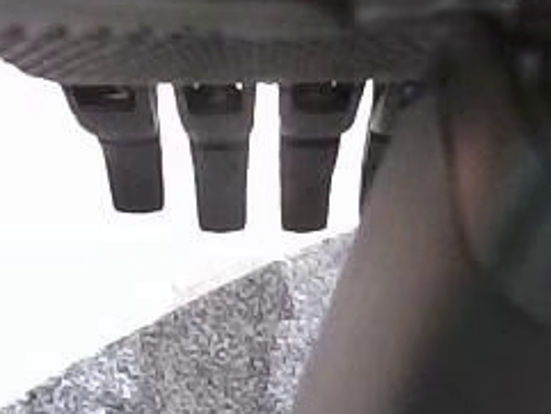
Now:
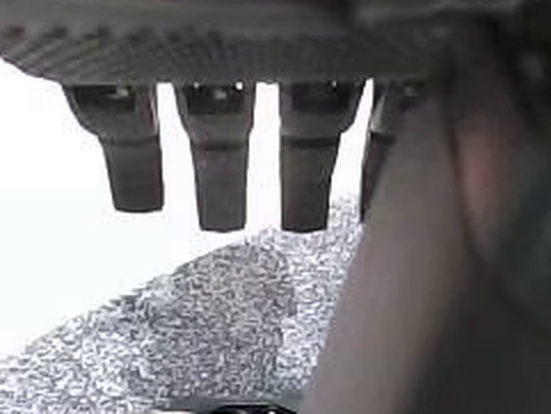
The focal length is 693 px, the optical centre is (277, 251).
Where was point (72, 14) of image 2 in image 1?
on the gripper
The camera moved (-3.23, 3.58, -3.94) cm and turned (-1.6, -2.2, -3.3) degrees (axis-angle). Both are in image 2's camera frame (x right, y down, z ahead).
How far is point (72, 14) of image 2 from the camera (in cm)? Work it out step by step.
Match in image 1: it moves with the camera, so can't triangulate
Depth ≈ 6.7 cm
